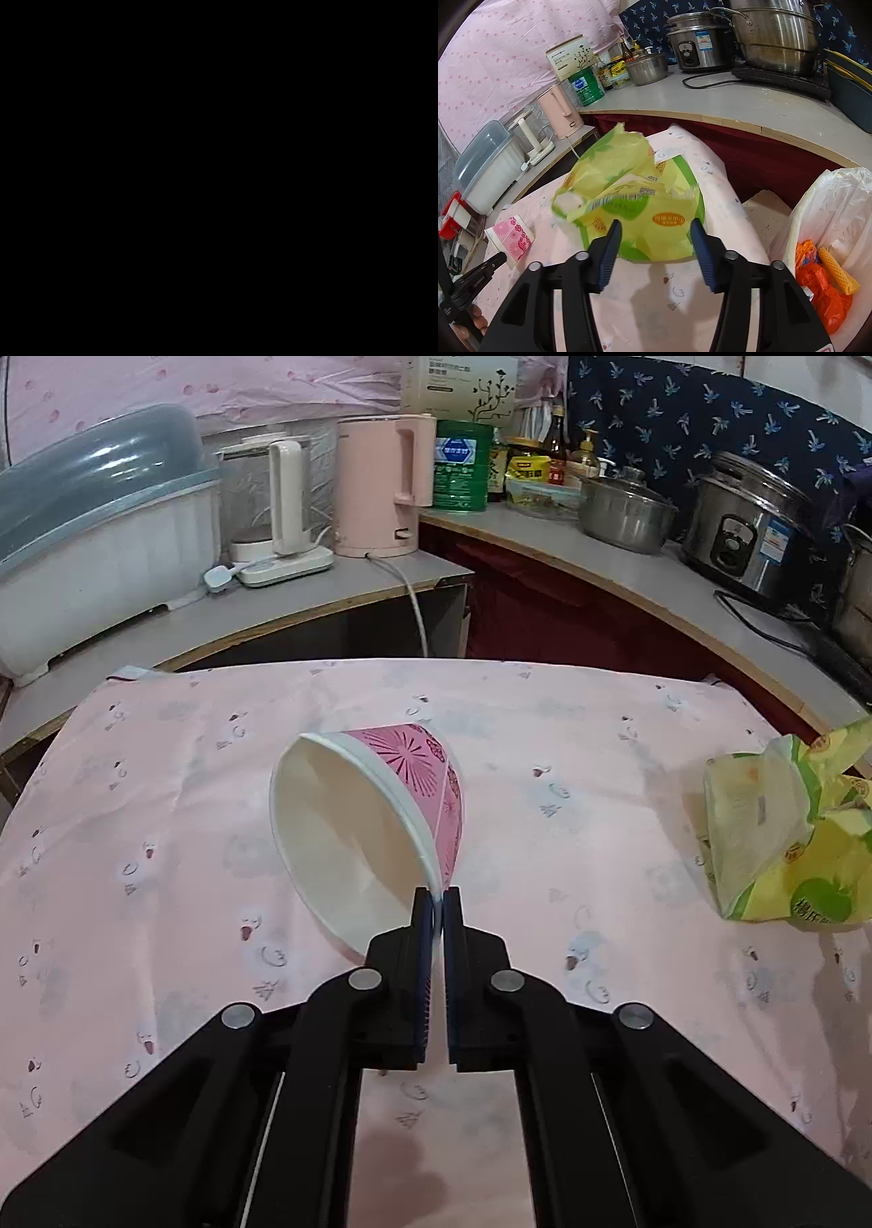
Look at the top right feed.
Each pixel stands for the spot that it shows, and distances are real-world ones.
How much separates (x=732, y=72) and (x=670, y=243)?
1.457 ft

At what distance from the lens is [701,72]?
520 mm

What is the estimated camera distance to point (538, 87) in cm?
63.6

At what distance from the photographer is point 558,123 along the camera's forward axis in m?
0.626

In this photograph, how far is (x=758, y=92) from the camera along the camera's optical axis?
29.8 cm

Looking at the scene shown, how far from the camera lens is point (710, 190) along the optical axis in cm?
20.1

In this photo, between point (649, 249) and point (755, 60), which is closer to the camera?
point (649, 249)

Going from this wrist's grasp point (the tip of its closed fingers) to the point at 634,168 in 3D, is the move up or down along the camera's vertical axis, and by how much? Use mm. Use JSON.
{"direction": "up", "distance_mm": 50}

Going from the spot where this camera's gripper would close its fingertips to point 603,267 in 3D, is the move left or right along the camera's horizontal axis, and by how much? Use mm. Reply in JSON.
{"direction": "left", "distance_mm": 27}

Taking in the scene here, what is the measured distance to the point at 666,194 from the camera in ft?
0.421

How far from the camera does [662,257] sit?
0.148 metres

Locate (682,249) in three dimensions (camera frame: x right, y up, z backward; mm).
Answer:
(24, -61, -143)

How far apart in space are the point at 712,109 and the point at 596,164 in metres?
0.246

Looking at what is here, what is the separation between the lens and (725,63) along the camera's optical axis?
47.6 cm

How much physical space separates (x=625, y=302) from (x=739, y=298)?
0.452 ft

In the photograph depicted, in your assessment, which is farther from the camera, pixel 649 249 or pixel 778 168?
pixel 778 168

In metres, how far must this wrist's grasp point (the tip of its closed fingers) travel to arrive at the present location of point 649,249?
0.032

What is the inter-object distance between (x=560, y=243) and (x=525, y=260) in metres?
0.108

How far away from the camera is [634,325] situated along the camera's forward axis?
0.392ft

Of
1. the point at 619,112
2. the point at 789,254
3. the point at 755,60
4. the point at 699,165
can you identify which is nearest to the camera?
the point at 789,254

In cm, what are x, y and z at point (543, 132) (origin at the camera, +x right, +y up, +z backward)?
(-54.5, 24.2, -65.6)

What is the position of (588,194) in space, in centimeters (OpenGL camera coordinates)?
(-7.0, -1.3, -16.5)

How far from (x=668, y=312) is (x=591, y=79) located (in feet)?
2.869

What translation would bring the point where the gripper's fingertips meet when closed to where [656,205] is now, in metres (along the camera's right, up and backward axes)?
(-0.001, 0.018, 0.000)

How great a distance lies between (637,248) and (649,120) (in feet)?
1.295

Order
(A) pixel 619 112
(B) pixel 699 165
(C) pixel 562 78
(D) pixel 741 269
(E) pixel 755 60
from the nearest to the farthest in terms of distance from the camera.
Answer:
(D) pixel 741 269 → (B) pixel 699 165 → (E) pixel 755 60 → (A) pixel 619 112 → (C) pixel 562 78
